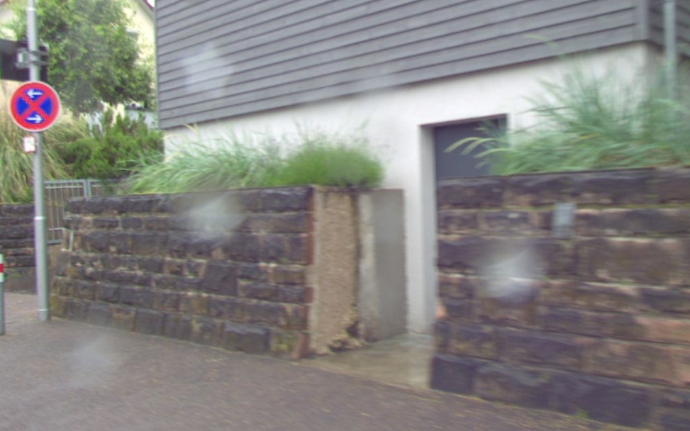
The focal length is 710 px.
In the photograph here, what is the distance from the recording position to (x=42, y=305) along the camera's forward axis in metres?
10.2

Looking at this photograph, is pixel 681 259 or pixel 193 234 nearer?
pixel 681 259

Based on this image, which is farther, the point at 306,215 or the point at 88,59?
the point at 88,59

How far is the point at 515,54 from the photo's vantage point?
594 cm

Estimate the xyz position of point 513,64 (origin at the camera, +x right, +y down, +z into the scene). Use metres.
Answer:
(1.46, -1.27, 6.03)

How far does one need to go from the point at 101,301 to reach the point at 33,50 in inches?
513

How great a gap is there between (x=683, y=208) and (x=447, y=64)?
10.3 feet

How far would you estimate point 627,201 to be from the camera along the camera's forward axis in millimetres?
4035

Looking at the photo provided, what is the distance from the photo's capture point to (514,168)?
542 cm

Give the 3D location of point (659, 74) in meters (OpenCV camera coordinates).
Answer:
(2.07, -0.90, 4.53)

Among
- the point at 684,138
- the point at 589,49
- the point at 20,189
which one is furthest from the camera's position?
the point at 20,189

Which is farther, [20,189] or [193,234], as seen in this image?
[20,189]

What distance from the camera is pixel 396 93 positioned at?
7.00 metres

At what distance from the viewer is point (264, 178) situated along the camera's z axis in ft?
23.0

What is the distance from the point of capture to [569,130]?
507cm

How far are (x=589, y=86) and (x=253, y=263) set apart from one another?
127 inches

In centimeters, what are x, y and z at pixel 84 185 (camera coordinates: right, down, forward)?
(-523, -60, 1458)

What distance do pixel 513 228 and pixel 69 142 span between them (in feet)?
41.0

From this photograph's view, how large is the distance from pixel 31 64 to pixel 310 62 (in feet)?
40.0

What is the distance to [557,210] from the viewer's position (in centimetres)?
432

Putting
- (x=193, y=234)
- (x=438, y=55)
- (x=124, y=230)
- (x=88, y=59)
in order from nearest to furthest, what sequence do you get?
(x=438, y=55)
(x=193, y=234)
(x=124, y=230)
(x=88, y=59)

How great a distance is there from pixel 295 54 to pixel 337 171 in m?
1.92

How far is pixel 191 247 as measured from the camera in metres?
7.07
